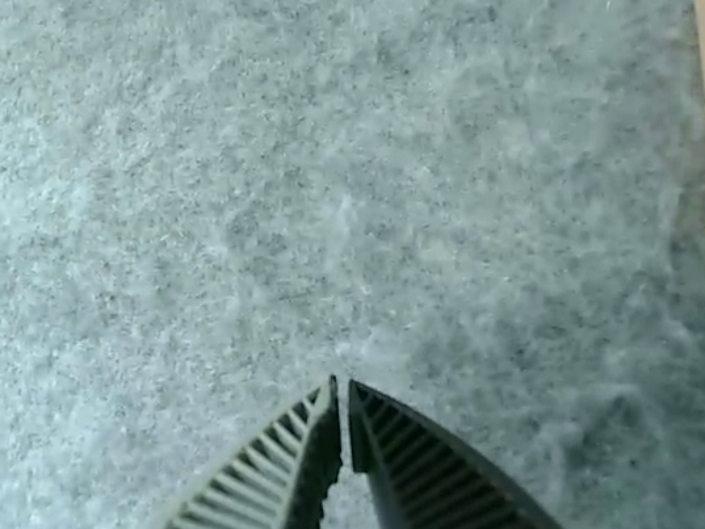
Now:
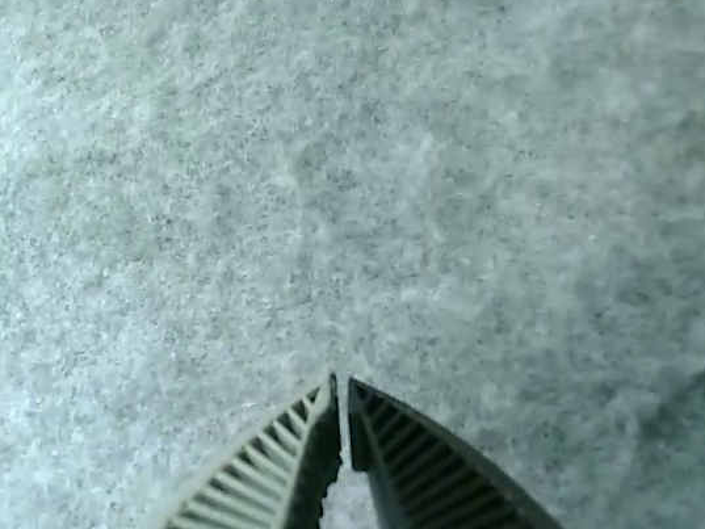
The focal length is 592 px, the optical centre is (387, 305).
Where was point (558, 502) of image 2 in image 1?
hidden
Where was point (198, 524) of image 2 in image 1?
on the gripper
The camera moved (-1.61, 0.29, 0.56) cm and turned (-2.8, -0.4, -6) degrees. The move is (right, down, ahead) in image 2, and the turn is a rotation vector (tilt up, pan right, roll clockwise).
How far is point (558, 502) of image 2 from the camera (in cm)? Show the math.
Match in image 1: hidden, so can't triangulate
Depth by eye ≈ 13.7 cm
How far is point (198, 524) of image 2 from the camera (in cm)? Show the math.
Match in image 1: it moves with the camera, so can't triangulate
Depth by eye ≈ 8.7 cm
